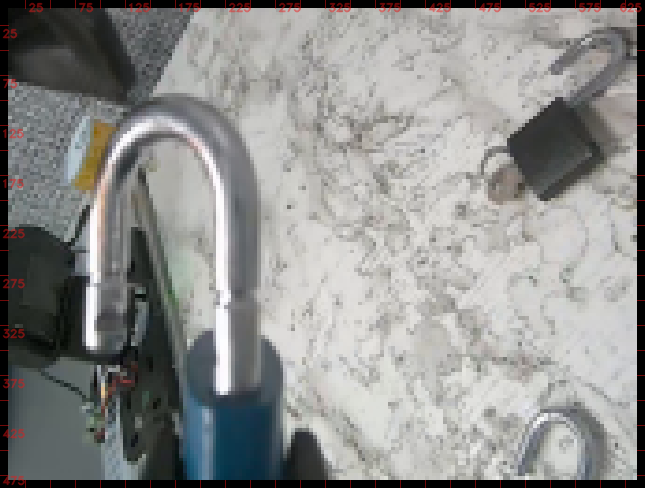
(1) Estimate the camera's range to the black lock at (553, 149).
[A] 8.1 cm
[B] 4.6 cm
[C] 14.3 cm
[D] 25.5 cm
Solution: [D]
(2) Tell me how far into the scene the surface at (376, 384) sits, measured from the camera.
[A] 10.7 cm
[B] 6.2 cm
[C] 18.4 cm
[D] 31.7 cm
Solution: [D]
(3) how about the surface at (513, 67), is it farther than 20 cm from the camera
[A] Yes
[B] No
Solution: [A]
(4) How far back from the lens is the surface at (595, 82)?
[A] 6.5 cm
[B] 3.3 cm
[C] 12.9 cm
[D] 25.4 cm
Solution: [D]
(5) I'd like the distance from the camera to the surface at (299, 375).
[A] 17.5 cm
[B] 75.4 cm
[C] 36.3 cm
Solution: [C]
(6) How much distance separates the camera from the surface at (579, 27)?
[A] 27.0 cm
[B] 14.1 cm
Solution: [A]
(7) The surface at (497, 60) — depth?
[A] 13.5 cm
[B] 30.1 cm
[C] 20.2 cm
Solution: [B]
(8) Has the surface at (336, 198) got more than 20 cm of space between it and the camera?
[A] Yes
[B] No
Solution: [A]
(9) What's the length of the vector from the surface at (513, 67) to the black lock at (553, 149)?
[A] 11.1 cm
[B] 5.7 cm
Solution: [B]
